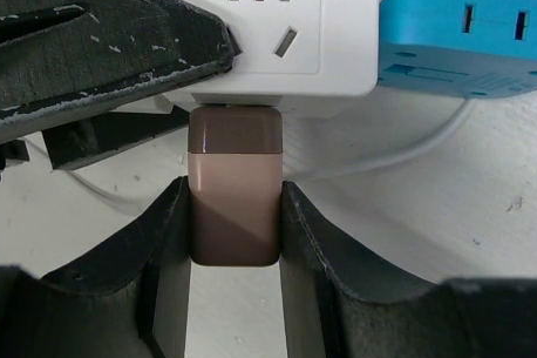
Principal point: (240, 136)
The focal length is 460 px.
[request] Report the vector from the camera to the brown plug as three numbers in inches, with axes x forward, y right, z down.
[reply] (5.0, -0.1, 0.6)
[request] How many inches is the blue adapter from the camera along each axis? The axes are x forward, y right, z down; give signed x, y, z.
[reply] (4.5, 2.4, -0.9)
